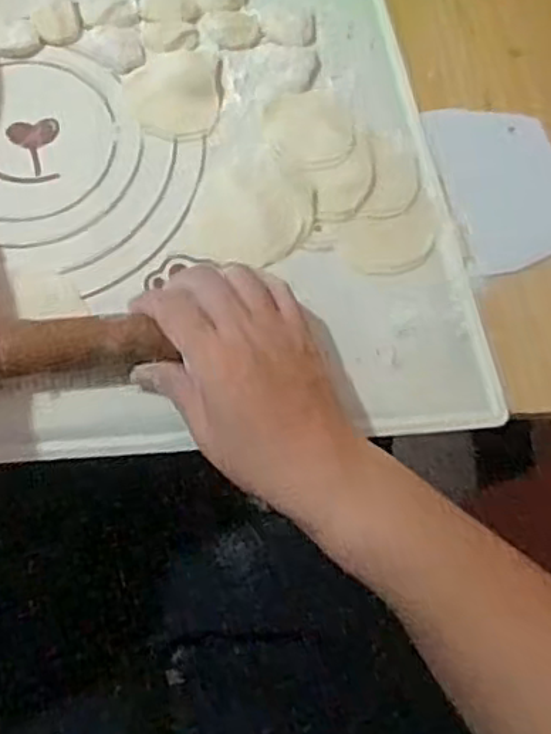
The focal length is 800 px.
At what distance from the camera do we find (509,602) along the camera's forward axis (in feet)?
1.332

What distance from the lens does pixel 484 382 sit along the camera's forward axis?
0.492 m

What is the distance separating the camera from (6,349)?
1.343 feet

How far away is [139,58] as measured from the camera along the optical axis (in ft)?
1.641

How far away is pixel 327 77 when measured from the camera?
530 millimetres

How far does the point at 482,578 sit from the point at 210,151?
0.893 ft

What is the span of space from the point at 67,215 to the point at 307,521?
0.720 ft

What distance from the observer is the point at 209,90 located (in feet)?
1.655

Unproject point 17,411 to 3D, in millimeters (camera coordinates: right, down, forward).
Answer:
(-140, 24, 435)

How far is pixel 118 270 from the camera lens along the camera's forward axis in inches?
18.28

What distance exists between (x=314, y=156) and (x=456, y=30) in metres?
0.170

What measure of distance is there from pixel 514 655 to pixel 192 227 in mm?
261

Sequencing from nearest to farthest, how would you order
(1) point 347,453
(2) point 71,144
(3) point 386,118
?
(1) point 347,453
(2) point 71,144
(3) point 386,118

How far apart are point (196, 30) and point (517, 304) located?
0.887ft

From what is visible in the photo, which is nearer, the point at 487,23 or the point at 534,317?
the point at 534,317

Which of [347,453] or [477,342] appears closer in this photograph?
[347,453]

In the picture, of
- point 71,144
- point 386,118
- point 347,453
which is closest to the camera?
point 347,453

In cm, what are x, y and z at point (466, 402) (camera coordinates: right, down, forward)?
(10.2, 1.5, 48.3)

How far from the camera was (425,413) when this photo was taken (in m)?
0.477

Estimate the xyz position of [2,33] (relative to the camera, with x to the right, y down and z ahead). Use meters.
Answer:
(-0.182, -0.221, 0.486)

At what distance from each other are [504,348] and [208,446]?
19.6cm

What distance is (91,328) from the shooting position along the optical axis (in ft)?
1.373

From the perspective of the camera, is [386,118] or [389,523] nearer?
[389,523]
